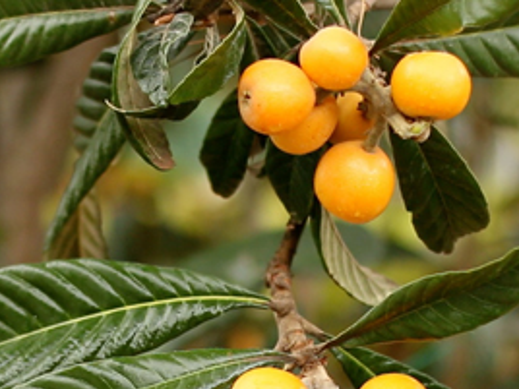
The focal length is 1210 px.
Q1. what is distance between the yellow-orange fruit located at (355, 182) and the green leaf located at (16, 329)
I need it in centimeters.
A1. 16.7

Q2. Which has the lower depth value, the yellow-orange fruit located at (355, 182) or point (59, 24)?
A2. yellow-orange fruit located at (355, 182)

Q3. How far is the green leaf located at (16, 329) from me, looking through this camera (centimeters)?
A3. 55.8

